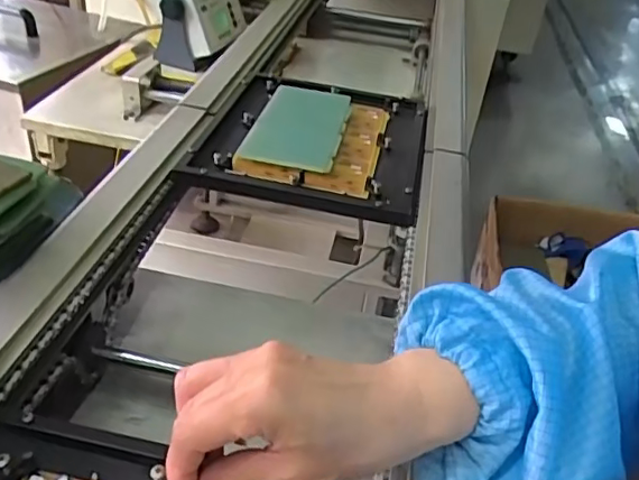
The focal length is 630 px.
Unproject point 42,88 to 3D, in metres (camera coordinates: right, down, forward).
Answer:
(-0.571, -0.313, 1.293)

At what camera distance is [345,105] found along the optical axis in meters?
0.738

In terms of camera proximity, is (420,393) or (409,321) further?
(409,321)

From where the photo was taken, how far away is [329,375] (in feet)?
1.008

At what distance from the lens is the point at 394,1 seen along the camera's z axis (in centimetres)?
143.0

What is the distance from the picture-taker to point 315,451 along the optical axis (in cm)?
29.0

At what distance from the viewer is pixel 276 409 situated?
0.282 meters

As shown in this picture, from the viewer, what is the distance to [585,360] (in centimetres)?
32.5

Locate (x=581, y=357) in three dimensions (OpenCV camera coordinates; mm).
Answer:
(137, 61, 328)

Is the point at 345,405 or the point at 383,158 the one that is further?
the point at 383,158

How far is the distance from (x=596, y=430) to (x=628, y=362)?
0.175ft

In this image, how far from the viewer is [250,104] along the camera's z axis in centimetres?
75.0

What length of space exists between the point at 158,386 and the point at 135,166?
203 millimetres

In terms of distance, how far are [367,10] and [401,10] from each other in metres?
0.079

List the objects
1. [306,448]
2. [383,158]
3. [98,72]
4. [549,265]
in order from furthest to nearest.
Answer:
[98,72] > [549,265] > [383,158] > [306,448]

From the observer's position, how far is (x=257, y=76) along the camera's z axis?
2.604 feet

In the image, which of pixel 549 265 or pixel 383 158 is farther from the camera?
pixel 549 265

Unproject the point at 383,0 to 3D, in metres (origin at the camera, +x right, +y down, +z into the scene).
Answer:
(0.147, -0.546, 1.434)

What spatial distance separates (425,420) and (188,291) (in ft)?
1.220

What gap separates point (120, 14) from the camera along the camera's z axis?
55.76 inches

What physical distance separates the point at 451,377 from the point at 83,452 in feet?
0.679

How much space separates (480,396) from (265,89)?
0.553 meters

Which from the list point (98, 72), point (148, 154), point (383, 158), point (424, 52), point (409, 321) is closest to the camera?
point (409, 321)
